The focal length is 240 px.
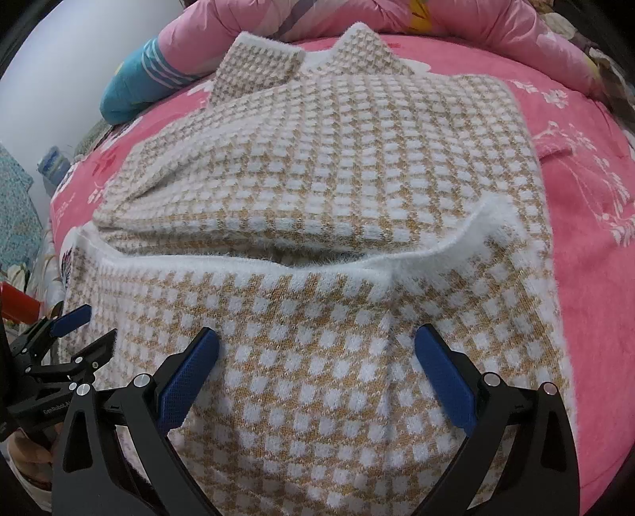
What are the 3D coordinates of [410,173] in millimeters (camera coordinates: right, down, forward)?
(50, -46, 115)

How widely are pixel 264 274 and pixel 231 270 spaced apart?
1.9cm

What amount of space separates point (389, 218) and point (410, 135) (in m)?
0.065

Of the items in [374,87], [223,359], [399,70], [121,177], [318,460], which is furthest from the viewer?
[121,177]

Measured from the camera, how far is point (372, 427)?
0.081 meters

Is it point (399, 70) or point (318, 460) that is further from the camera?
point (399, 70)

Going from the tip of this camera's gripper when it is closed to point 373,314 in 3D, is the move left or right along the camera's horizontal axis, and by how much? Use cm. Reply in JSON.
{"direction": "right", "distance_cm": 2.3}

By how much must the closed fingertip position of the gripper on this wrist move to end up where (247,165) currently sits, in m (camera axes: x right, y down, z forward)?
(-0.041, -0.094, 0.005)

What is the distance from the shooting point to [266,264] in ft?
0.382

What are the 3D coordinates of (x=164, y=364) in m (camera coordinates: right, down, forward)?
(-0.057, 0.038, 0.074)

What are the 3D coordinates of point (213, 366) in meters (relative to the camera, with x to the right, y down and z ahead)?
(-0.047, 0.048, 0.099)

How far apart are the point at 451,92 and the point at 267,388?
0.214 metres

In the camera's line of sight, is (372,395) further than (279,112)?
No

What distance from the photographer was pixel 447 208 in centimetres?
10.2

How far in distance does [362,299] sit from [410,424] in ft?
0.196

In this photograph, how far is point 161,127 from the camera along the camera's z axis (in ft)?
1.140

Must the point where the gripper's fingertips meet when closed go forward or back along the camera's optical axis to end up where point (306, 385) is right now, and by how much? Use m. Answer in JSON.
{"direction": "back", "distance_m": 0.035}

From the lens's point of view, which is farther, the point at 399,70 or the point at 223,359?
the point at 399,70

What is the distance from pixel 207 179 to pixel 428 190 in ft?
0.430

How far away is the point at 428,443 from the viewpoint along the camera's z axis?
73 mm

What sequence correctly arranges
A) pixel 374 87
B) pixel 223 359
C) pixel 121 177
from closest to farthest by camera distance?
pixel 223 359
pixel 374 87
pixel 121 177

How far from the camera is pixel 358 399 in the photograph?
87mm

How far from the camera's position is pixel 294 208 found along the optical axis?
113mm

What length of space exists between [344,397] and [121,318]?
15.2cm

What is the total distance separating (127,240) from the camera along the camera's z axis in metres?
0.173

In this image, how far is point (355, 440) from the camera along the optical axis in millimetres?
81

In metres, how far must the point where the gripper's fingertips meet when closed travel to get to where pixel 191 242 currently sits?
0.091
